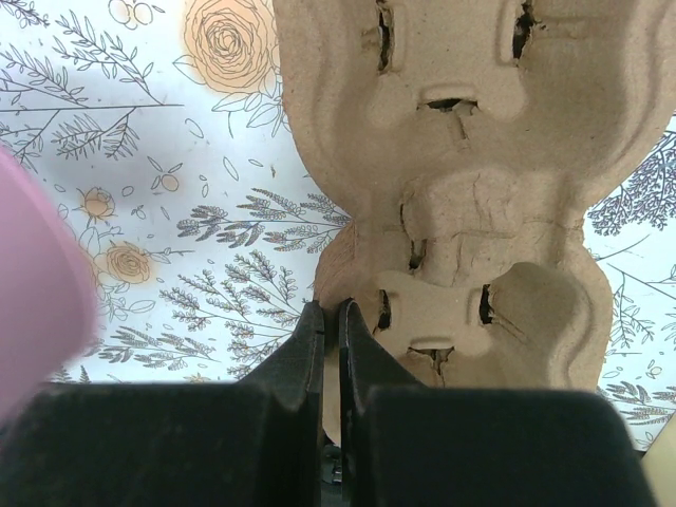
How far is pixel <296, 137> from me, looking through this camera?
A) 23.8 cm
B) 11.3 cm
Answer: B
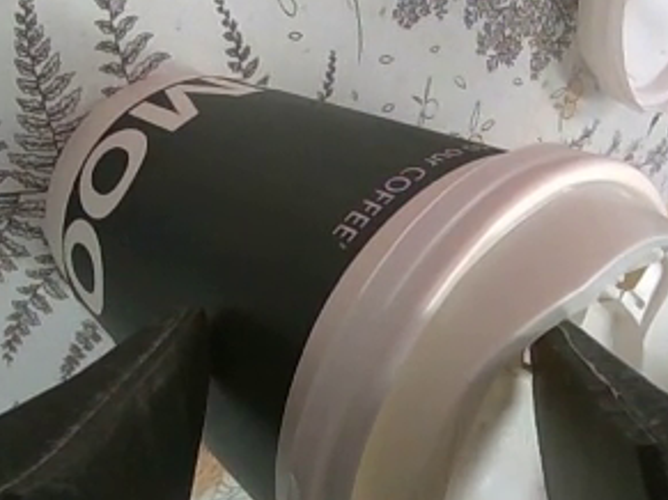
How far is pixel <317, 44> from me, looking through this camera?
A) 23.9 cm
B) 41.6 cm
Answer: A
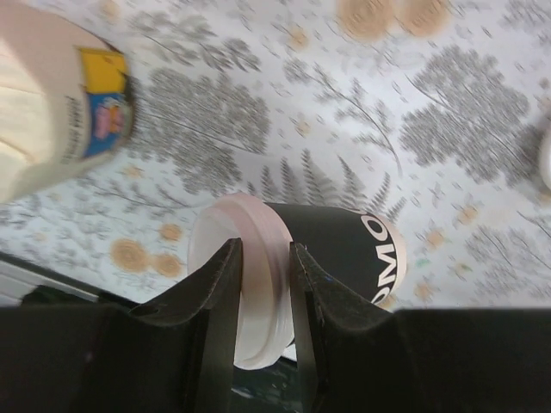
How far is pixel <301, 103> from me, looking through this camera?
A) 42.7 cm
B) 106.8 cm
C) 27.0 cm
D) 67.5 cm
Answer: C
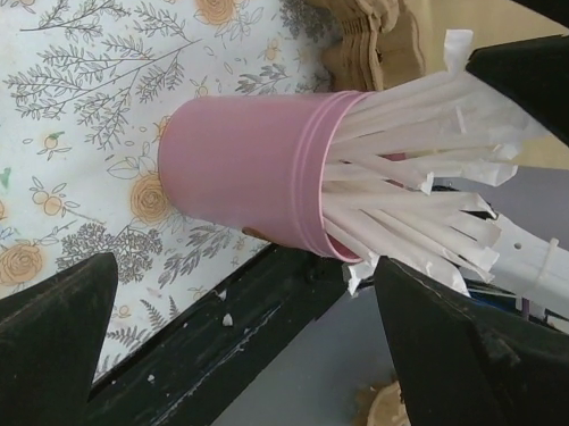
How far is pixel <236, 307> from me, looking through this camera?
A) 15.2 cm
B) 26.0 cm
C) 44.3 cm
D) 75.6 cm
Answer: C
